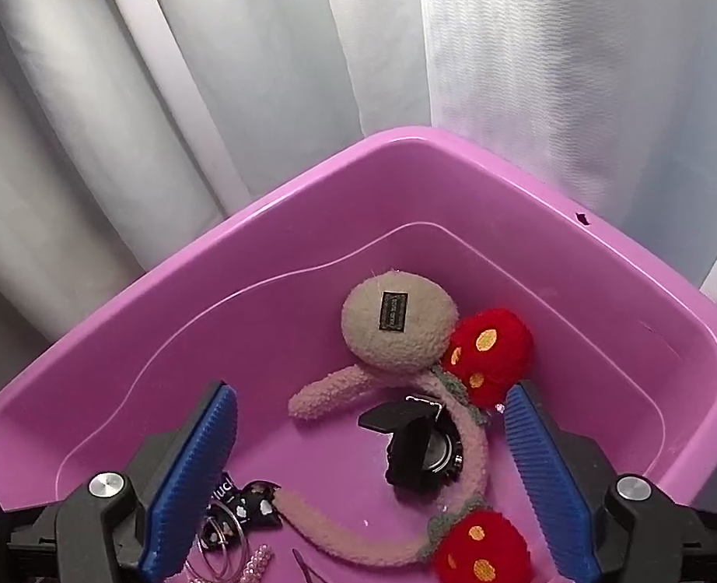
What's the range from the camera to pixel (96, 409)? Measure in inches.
10.7 inches.
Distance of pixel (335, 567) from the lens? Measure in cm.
29.9 centimetres.
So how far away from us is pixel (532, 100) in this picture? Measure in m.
0.183 metres.
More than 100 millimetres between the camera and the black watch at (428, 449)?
Yep.
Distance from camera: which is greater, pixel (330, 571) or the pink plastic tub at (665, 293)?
Pixel (330, 571).
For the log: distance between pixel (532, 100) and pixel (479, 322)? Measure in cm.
14.7 centimetres.
